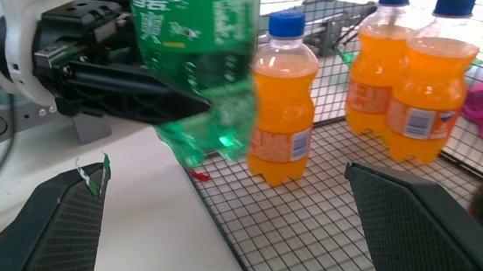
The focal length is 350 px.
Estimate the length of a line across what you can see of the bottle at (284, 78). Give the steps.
Real size ≈ 15.8 cm
Edges: (278, 184), (289, 10)
Size in pixels = √((289 − 278)² + (184 − 10)²) = 174 px
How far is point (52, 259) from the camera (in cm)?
6.4
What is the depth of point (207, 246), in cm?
28.8
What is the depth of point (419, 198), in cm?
6.9
